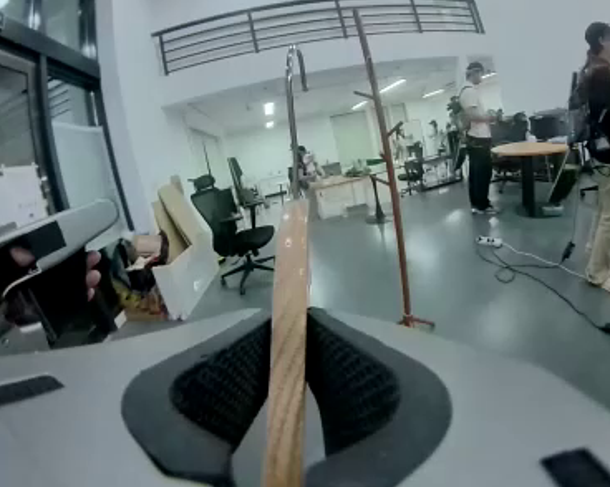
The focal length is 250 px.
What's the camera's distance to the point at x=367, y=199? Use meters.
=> approx. 4.882 meters
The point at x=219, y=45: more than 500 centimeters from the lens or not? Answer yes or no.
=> no
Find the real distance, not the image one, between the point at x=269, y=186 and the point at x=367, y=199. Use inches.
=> approx. 158.2 inches
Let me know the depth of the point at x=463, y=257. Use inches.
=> approx. 85.6 inches
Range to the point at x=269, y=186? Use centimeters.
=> approx. 794.7 centimeters
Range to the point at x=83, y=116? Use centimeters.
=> approx. 208.5 centimeters
